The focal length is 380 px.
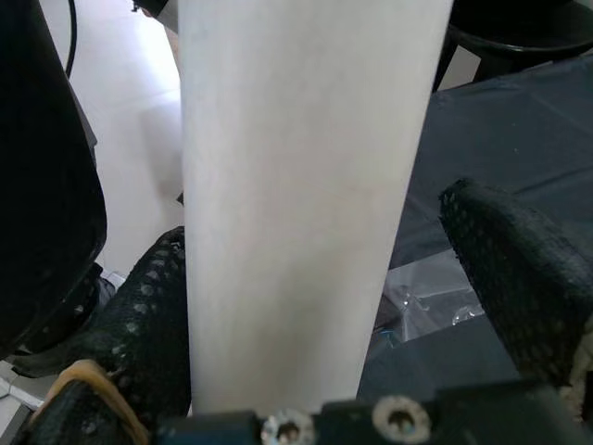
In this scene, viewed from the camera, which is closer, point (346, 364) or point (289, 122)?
point (289, 122)

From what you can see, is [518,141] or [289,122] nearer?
[289,122]

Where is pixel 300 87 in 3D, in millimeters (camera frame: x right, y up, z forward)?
(1, 18, 50)

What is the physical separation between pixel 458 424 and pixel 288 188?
39mm

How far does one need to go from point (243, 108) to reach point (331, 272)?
2.8 centimetres

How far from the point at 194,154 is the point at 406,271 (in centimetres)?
28.2

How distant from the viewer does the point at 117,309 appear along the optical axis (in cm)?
6.4

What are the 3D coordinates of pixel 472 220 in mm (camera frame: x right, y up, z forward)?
(39, 0, 83)

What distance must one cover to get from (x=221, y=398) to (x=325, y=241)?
0.037 metres

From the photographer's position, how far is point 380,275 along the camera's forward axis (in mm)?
67

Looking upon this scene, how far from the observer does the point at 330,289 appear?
0.062 m

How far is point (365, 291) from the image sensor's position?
6.6 centimetres

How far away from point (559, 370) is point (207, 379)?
5.9 cm

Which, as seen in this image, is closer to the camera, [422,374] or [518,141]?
[422,374]

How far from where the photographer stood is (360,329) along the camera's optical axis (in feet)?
0.233

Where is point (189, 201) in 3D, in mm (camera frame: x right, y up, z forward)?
(-18, 3, 63)

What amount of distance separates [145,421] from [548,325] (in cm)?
6.8

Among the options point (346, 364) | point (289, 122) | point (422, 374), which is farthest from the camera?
point (422, 374)

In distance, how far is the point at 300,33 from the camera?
0.048 meters

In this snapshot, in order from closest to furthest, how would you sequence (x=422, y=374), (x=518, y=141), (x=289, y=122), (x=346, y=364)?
1. (x=289, y=122)
2. (x=346, y=364)
3. (x=422, y=374)
4. (x=518, y=141)

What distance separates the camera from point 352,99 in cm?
5.1

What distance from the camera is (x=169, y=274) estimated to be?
7.3 cm

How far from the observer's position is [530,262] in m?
0.066
